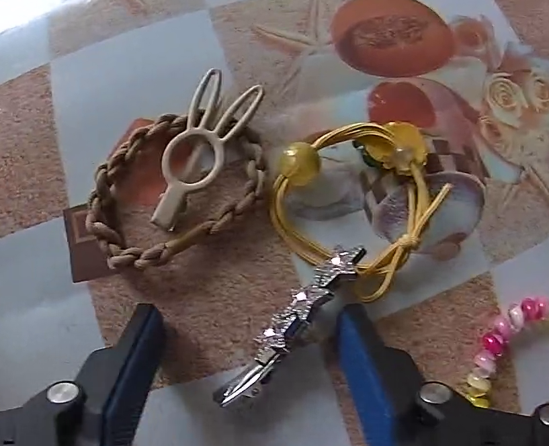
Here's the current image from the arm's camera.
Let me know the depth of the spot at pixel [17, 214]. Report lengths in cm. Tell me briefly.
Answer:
Roughly 12.9 centimetres.
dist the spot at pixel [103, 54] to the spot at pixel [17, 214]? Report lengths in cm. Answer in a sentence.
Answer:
The distance is about 6.9 centimetres.
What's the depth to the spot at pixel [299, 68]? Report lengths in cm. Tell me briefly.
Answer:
Looks like 14.4 centimetres.
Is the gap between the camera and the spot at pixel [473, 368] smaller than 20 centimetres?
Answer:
Yes
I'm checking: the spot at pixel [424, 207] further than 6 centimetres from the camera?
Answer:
Yes
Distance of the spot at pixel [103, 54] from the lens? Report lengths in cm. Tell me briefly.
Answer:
Somewhere near 14.1 centimetres.
